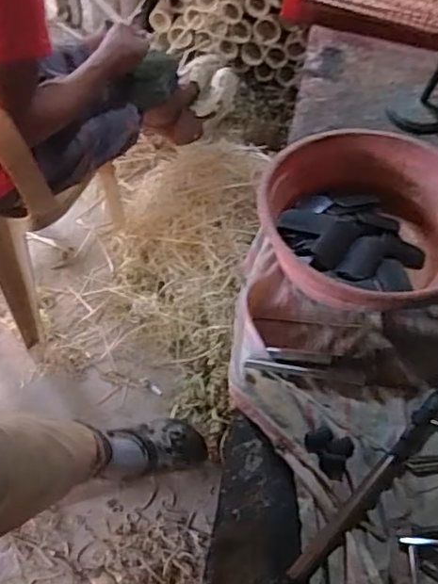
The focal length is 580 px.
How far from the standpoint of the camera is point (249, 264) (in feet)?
3.250

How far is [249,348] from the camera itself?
849mm

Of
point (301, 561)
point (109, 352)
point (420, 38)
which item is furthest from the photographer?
point (109, 352)

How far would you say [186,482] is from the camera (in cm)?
124.1

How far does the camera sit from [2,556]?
1119 mm

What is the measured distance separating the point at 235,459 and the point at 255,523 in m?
0.090

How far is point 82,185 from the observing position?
1.255m

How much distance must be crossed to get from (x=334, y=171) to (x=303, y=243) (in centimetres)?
14.3

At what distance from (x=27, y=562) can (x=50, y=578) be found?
0.060 meters

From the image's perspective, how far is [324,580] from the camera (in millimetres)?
666

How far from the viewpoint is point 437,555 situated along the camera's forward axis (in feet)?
2.326

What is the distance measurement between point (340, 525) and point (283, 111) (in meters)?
1.495

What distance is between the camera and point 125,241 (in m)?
1.538

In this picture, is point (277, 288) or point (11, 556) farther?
point (11, 556)

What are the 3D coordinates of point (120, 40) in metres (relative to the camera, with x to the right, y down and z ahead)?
(-0.191, -0.449, 1.149)

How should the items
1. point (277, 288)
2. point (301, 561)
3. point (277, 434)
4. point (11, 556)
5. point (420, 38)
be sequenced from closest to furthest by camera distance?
point (301, 561)
point (277, 434)
point (277, 288)
point (11, 556)
point (420, 38)

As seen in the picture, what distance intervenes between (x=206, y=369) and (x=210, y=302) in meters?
0.160

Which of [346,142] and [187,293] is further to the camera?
[187,293]

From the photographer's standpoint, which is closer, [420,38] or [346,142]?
[346,142]

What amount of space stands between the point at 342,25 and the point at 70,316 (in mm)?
871

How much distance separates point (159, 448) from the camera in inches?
45.40

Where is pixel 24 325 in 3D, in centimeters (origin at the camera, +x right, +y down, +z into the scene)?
(-48.7, 8.5, 141.1)

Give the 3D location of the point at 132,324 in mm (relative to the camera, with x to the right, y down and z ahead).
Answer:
(-226, 88, 1487)
